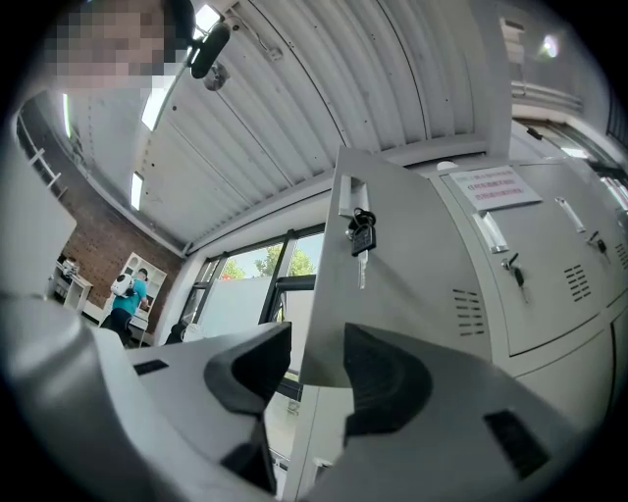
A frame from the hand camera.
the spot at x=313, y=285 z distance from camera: 1.20 metres
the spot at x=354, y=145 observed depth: 1.16 metres
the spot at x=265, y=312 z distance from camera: 1.24 metres
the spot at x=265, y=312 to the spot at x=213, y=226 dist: 2.23 metres
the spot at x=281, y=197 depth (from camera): 1.59 metres
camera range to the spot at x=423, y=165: 0.98 metres
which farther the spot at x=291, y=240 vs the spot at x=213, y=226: the spot at x=213, y=226
